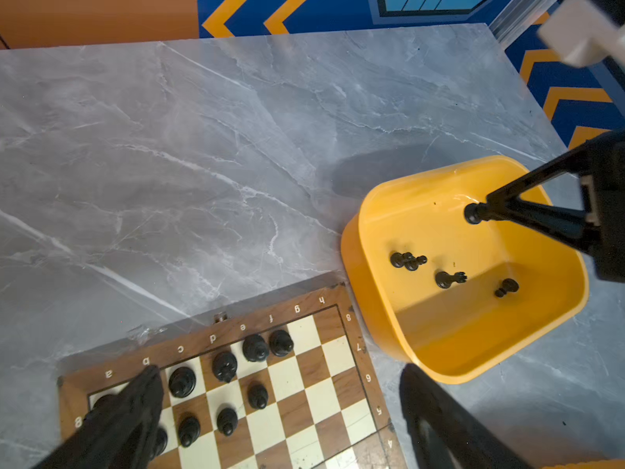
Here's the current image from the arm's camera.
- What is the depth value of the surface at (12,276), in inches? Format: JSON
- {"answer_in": 7.3}
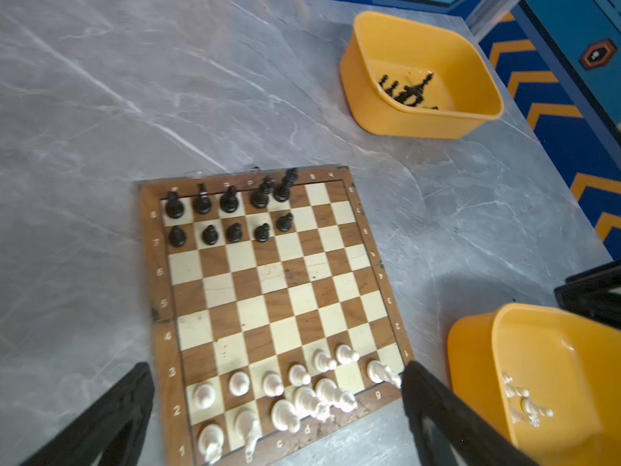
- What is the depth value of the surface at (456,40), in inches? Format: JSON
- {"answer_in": 18.0}
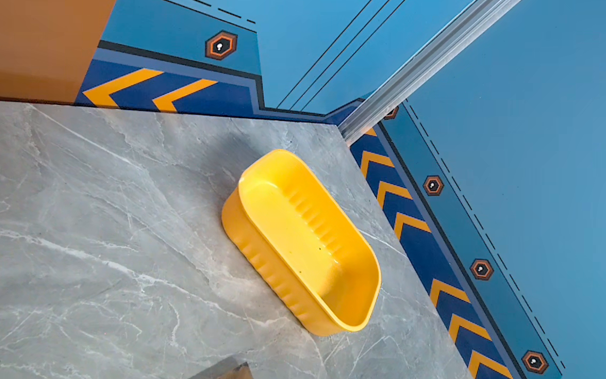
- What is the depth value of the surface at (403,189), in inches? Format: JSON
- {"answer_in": 32.9}
